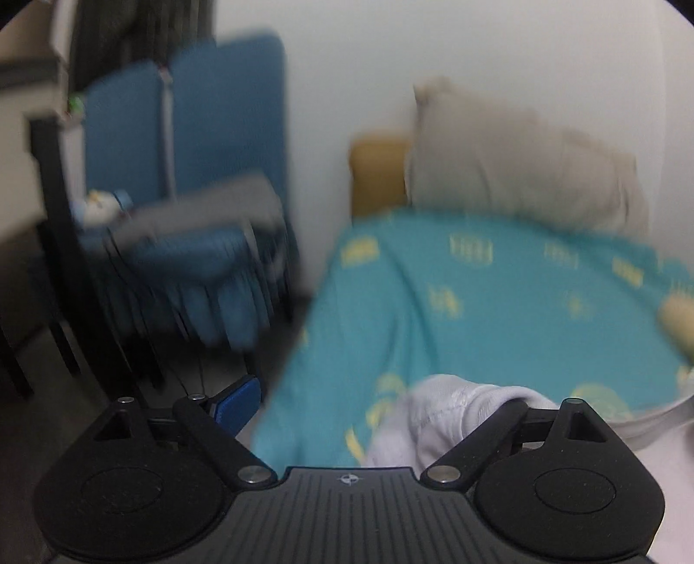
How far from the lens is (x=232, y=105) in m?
0.713

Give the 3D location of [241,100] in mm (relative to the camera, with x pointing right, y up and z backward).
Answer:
(-291, 541, -708)

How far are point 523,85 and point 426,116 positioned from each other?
0.352m

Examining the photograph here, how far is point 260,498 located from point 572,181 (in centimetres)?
74.1

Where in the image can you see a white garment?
(451, 408)

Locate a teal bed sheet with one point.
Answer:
[499, 304]

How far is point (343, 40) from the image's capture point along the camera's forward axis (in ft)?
2.102

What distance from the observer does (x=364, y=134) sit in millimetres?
763

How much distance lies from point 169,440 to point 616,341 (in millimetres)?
367

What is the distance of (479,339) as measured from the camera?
10.24 inches

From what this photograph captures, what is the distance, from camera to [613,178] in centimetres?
51.0

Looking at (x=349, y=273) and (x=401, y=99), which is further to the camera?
(x=401, y=99)

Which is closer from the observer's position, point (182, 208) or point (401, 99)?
point (182, 208)

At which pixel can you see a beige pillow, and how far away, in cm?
(520, 174), 55.7 cm

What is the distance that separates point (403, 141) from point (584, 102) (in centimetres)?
59.3

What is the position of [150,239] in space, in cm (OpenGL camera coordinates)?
(-35.0, 11.0, -48.1)

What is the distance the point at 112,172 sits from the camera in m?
0.764

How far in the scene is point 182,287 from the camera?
21.58 inches

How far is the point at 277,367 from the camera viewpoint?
78.8 cm

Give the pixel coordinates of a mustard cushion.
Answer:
(378, 174)

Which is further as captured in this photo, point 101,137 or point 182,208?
point 101,137
